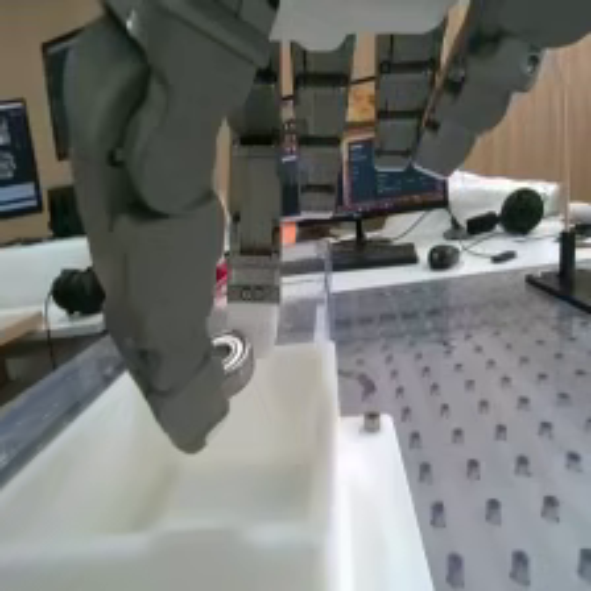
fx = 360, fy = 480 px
Prompt: Does the surface at column 302, row 394 appear deeper in the image than the surface at column 547, row 283? Answer yes or no.
Response: No.

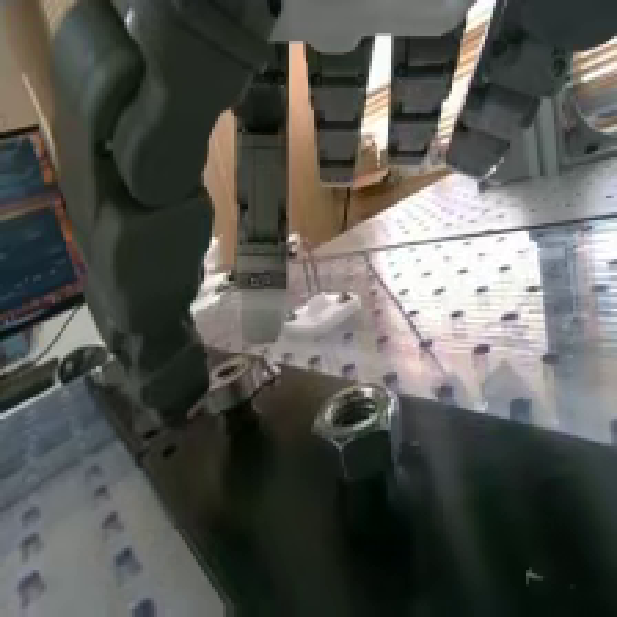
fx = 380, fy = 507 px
Prompt: Does the dark plate at column 475, row 516 appear deeper in the image than the surface at column 12, row 455? Answer yes or no.
Response: No.

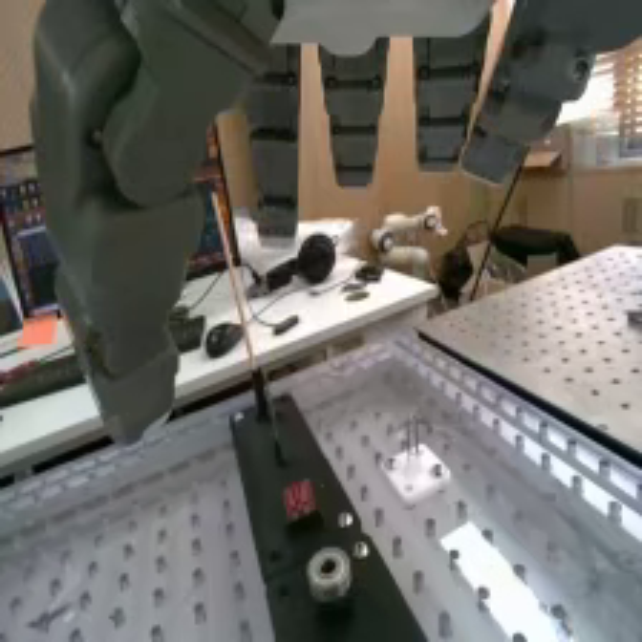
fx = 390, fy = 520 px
Prompt: Does the surface at column 270, row 583 appear deeper in the image than the surface at column 199, row 290? Answer yes or no.
Response: No.

